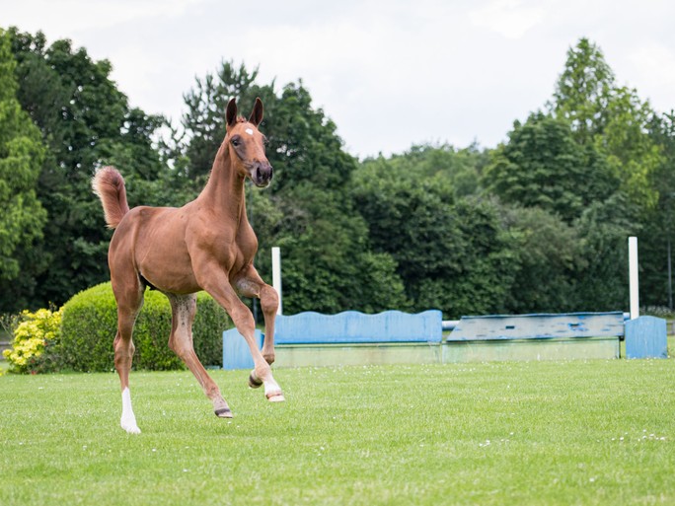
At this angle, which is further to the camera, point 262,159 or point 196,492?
point 262,159

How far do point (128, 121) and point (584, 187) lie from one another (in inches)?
1363

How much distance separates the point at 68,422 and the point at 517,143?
63923mm

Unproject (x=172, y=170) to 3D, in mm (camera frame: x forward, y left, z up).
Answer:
(53049, 8999, 4513)

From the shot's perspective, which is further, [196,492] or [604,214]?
[604,214]

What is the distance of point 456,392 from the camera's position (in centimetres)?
1331

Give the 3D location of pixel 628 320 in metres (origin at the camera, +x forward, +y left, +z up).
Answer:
(24.08, -7.17, -1.65)

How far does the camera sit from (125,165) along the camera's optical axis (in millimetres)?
49633

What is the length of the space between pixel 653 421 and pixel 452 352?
13.9 m

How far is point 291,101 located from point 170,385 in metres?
45.2

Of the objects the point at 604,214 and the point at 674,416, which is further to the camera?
the point at 604,214

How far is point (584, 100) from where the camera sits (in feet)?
258

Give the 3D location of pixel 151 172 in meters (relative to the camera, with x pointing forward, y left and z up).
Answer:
(53.45, 10.21, 4.44)

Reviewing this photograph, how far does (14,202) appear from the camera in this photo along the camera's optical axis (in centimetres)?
4564

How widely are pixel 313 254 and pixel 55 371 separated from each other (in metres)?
34.0

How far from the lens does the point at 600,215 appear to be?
69971mm

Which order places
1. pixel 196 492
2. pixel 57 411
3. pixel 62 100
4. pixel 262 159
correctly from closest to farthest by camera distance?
pixel 196 492 < pixel 262 159 < pixel 57 411 < pixel 62 100

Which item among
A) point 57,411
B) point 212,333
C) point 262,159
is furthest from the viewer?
point 212,333

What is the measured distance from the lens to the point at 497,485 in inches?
243

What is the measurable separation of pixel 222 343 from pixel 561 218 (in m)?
50.2

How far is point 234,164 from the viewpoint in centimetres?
931

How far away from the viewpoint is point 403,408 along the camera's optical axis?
1122 centimetres

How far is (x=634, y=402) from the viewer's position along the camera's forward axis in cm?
1095
